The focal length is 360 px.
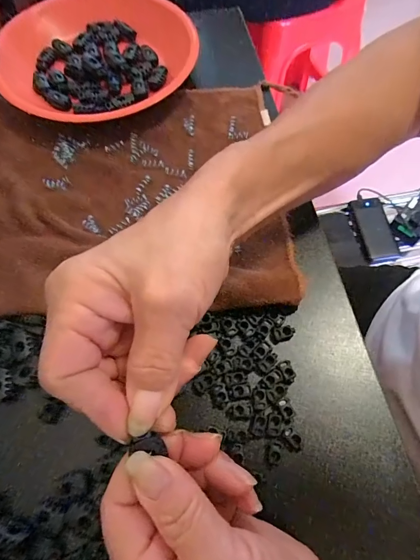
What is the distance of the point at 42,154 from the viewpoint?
333 millimetres

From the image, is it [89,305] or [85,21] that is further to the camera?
[85,21]

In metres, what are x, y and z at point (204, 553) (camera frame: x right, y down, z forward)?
(-0.002, 0.105, 0.133)

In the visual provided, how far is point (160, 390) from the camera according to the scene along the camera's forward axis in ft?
0.522

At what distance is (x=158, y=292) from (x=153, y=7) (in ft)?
1.232

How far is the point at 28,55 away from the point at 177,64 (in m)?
0.145

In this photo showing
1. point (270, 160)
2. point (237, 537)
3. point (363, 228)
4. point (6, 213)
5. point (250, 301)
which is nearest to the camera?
point (237, 537)

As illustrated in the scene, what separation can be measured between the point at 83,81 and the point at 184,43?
105 mm

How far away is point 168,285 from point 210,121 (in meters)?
0.250

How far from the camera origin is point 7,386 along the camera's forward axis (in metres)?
0.243

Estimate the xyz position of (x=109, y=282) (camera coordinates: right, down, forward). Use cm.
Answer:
(-4.2, 0.1, 15.3)

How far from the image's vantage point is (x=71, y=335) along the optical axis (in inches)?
5.89

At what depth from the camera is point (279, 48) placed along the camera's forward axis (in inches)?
37.05

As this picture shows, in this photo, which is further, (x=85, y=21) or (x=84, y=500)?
(x=85, y=21)

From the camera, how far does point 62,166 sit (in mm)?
328

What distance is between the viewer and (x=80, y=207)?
1.010 feet

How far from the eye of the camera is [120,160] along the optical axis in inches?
12.91

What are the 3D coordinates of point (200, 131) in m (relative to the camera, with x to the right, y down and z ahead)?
(-0.008, -0.138, 0.340)

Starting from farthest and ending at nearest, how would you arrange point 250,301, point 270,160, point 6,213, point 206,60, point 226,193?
point 206,60
point 6,213
point 250,301
point 270,160
point 226,193

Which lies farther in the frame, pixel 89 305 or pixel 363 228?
pixel 363 228

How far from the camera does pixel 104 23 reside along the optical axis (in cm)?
40.2

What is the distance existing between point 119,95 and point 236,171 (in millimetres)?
221

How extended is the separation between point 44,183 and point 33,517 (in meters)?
0.251
